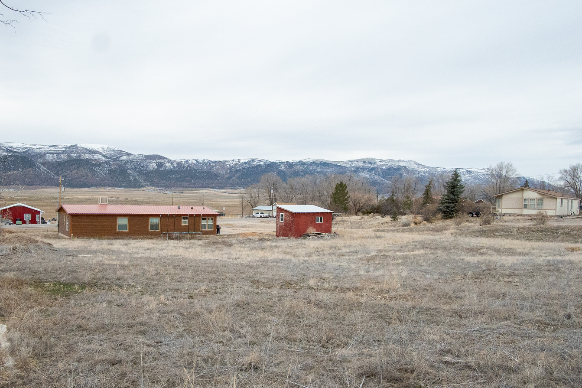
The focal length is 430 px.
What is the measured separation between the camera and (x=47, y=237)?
1418 inches

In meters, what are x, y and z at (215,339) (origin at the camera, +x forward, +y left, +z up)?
(6.46, 1.18, -2.26)

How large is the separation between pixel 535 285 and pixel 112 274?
12.5m

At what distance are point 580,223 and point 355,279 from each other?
34.3 metres

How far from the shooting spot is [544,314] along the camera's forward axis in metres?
8.79

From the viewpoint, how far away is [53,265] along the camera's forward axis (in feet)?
47.9

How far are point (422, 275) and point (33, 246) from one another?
20157 mm

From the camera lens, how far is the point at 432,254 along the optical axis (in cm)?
2258

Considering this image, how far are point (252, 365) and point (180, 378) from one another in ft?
3.16

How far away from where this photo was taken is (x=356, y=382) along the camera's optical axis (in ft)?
15.9

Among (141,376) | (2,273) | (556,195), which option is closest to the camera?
(141,376)

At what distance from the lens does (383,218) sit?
6809cm

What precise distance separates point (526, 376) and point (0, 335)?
699cm

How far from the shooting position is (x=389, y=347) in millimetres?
6024

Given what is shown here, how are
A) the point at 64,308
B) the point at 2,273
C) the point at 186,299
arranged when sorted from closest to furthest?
the point at 64,308, the point at 186,299, the point at 2,273

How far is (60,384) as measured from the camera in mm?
4348

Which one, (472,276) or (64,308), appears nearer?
(64,308)

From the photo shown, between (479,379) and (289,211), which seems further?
(289,211)

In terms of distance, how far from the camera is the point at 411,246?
26870 mm

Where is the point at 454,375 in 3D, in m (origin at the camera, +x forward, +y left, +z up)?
(5.17, -1.94, -2.18)

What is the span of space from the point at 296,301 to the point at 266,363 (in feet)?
13.8

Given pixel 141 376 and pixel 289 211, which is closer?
pixel 141 376

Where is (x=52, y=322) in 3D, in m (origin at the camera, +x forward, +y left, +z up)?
(7.00, 4.13, -2.23)
